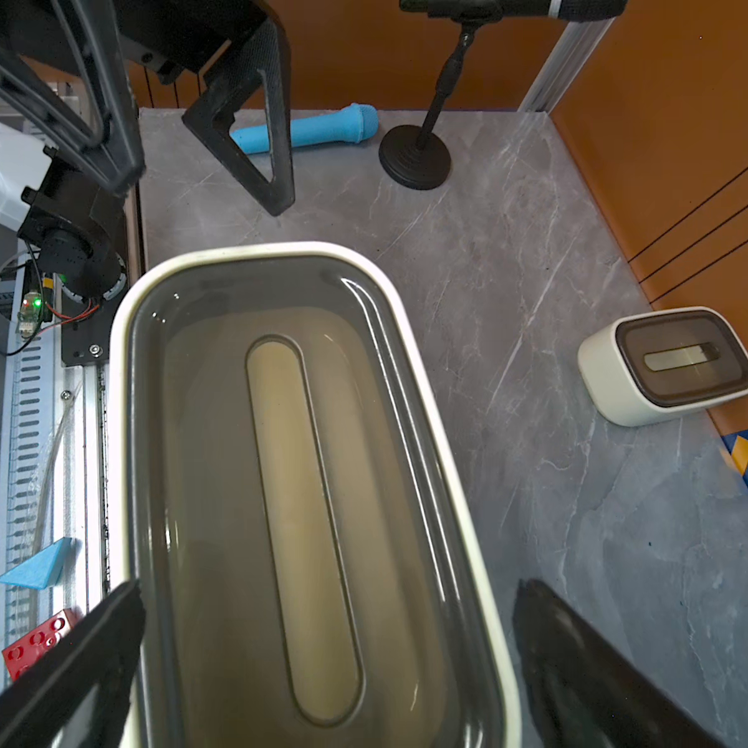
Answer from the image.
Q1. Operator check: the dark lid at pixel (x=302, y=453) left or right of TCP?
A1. left

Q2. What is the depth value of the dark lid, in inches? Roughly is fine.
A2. 6

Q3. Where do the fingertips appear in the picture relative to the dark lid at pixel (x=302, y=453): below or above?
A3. below

